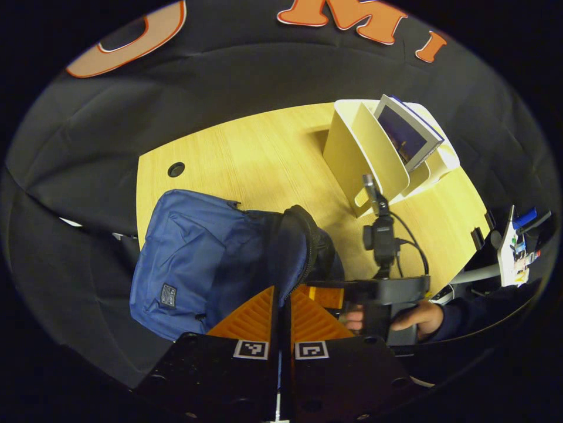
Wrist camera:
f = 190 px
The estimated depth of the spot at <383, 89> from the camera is 40.4cm.
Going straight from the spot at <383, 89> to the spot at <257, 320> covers 68.5cm.
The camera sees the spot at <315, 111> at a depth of 51.9cm.
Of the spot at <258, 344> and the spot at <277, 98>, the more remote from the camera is the spot at <277, 98>.
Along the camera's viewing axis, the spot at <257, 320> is 9.3cm out.
